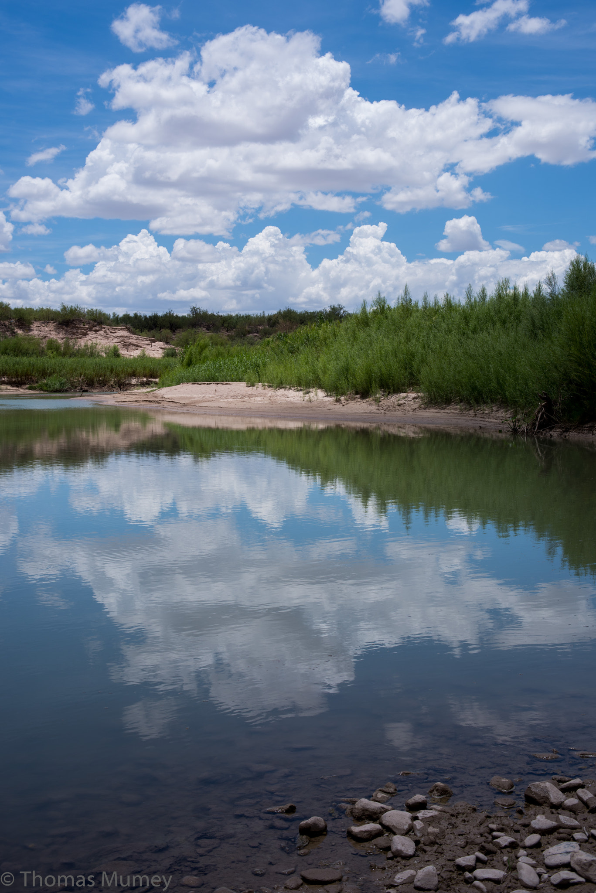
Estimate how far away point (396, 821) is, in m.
2.289
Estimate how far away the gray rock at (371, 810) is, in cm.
236.3
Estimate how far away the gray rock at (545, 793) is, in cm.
241.0
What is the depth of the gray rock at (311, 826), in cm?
229.3
